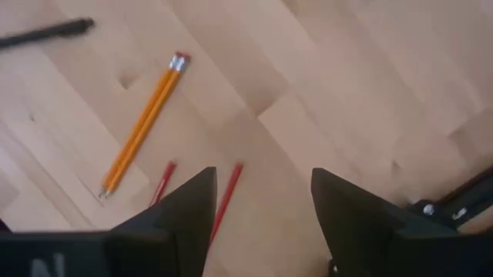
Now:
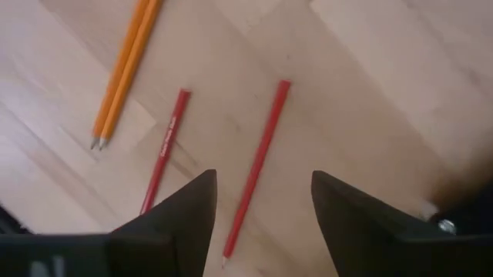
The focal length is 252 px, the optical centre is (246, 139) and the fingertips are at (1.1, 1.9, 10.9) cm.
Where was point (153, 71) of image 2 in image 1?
[152, 148]
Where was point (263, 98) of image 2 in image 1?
[224, 172]
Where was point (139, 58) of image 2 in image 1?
[143, 138]
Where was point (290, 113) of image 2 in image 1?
[242, 184]
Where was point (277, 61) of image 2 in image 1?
[235, 149]
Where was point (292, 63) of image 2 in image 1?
[244, 152]
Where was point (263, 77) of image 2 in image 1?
[225, 159]
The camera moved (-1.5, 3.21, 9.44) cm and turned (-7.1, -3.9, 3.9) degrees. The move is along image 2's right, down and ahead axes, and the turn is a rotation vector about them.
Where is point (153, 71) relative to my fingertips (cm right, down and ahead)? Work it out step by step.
Match in image 1: (152, 148)
Lens distortion: small
Without the rotation = (152, 148) rotated by (7.1, 3.9, -3.9) degrees = (171, 123)
Parallax in y = 123 − 71 = 52 px
Pixels from centre = 123 − 139 = -16 px
Depth = (focal length × move down − pixels from centre × move ahead) / parallax = (252 × 3.21 − (-16) × 9.44) / 52 = (808.92 − (-151.04)) / 52 = 959.96 / 52 = 18.5 cm
Right of the camera = (x − centre x) × depth / focal length = (153 − 246) × 18.5 / 252 = -6.8 cm
Down from the camera = (y − centre y) × depth / focal length = (71 − 139) × 18.5 / 252 = -5.0 cm
From the fingertips = (right, down, depth) − fingertips = (-6.8, -5.0, 18.5) − (1.1, 1.9, 10.9) = (-7.9, -6.9, 7.6) cm
If I closed now, would that point be between the fingertips? no
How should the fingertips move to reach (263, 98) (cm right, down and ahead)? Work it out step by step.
Match in image 1: (224, 172)
Lens distortion: small
Without the rotation = (224, 172) rotated by (7.1, 3.9, -3.9) degrees = (243, 141)
Parallax in y = 141 − 98 = 43 px
Pixels from centre = 141 − 139 = 2 px
Depth = (focal length × move down − pixels from centre × move ahead) / parallax = (252 × 3.21 − 2 × 9.44) / 43 = (808.92 − 18.88) / 43 = 790.04 / 43 = 18.4 cm
Right of the camera = (x − centre x) × depth / focal length = (263 − 246) × 18.4 / 252 = 1.2 cm
Down from the camera = (y − centre y) × depth / focal length = (98 − 139) × 18.4 / 252 = -3.0 cm
From the fingertips = (right, down, depth) − fingertips = (1.2, -3.0, 18.4) − (1.1, 1.9, 10.9) = (0.1, -4.9, 7.5) cm
If I closed now, would that point be between the fingertips? no
